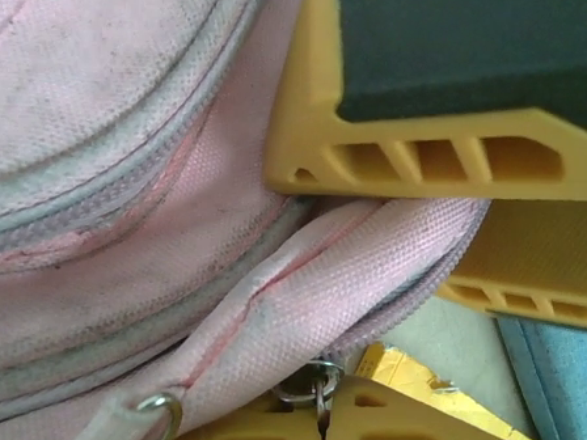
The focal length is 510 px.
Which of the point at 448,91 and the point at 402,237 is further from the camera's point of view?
the point at 402,237

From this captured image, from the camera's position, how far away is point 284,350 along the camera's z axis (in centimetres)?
7.5

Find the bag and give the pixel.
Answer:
[60,101]

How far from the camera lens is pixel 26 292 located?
0.282 ft

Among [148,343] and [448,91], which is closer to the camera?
[448,91]

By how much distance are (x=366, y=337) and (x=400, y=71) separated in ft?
0.137

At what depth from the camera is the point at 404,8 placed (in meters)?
0.066

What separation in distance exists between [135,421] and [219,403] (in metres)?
0.012

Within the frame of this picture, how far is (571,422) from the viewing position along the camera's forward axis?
220 mm

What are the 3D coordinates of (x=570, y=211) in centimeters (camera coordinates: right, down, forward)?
(6.1, -0.2, 11.0)

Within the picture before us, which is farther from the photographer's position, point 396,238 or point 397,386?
point 397,386

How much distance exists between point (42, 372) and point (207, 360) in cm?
2.8

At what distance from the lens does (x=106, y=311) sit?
8.6cm

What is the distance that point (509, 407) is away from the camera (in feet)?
0.776

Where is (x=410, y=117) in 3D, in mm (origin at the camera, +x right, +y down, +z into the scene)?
(14, -13, 62)

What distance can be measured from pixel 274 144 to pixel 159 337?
0.037 metres

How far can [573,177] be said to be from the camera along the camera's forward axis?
0.199 feet

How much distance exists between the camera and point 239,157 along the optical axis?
0.098 m
